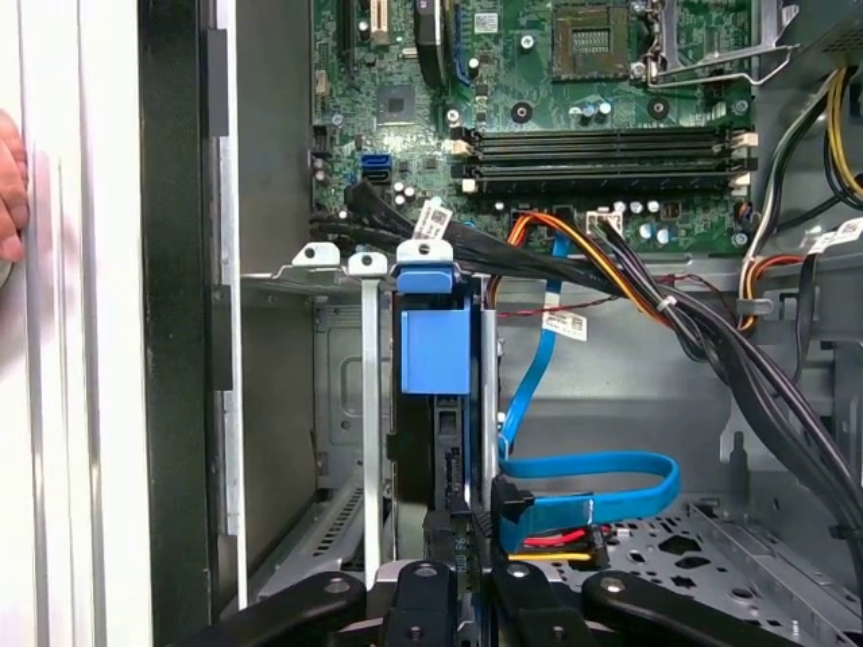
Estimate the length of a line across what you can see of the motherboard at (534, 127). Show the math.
Actual size ≈ 24.3 cm
Edges: (313, 127), (751, 127)
Size in the image = 751 - 313 = 438 px
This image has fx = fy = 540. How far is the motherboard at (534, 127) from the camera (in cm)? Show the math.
Distance from the camera = focal length * actual size / size in the image = 540 * 24.3 / 438 = 30.0 cm
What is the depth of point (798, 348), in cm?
22.9
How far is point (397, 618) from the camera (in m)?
0.089
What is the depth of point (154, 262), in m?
0.157
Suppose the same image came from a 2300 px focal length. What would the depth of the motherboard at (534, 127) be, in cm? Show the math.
Distance from the camera = focal length * actual size / size in the image = 2300 * 24.3 / 438 = 127.6 cm
